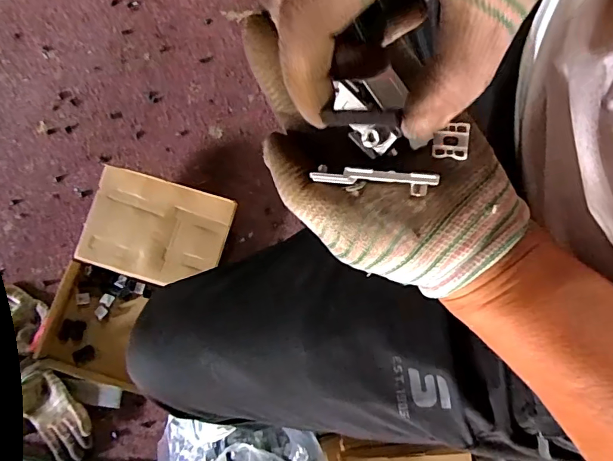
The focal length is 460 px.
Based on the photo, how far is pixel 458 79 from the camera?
0.599 ft

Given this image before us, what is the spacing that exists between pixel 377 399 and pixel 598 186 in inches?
7.31

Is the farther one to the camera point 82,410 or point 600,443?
point 82,410

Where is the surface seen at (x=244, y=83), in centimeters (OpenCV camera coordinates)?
(-12.5, -29.6, 92.7)

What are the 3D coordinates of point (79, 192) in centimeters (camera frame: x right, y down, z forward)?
(-44.3, -7.4, 89.8)

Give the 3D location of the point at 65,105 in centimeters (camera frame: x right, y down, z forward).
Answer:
(-49.1, -25.5, 93.8)

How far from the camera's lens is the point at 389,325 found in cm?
30.5

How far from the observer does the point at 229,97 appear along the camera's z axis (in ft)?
3.03

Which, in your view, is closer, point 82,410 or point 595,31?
point 595,31

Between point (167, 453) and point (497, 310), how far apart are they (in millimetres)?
738

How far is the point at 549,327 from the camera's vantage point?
0.22m

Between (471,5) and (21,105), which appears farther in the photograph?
(21,105)

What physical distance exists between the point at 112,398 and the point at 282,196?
2.396 feet

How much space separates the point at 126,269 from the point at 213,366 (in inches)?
22.23

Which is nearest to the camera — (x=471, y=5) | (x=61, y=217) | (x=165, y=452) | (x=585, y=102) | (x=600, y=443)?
(x=471, y=5)

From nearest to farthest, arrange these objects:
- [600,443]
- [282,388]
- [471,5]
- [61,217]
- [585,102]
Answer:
1. [471,5]
2. [600,443]
3. [585,102]
4. [282,388]
5. [61,217]

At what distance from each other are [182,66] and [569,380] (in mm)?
915

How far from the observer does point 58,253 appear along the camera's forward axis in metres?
0.88

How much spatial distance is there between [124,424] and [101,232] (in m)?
0.34

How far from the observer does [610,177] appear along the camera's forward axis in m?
0.24

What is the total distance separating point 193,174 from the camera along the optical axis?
2.920 ft

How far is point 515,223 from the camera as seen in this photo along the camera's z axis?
242 millimetres

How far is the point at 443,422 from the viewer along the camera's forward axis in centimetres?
30.6
